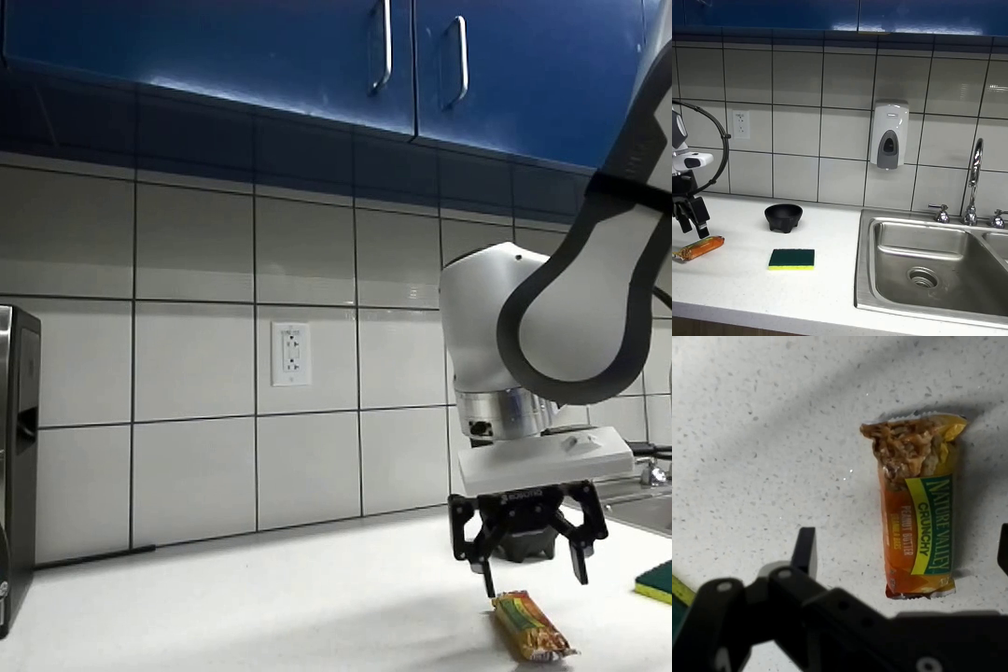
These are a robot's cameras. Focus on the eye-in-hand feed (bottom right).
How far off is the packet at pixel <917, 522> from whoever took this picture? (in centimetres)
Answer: From where the picture was taken, the packet at pixel <917, 522> is about 18.7 centimetres away.
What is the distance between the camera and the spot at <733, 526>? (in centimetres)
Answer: The camera sees the spot at <733, 526> at a depth of 24.5 centimetres.
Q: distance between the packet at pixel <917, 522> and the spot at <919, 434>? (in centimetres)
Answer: The spot at <919, 434> lies at a distance from the packet at pixel <917, 522> of about 4.8 centimetres.
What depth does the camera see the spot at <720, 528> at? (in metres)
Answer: The estimated depth of the spot at <720, 528> from the camera is 0.248 metres.
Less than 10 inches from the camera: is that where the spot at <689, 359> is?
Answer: Yes.
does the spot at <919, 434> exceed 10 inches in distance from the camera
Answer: No.
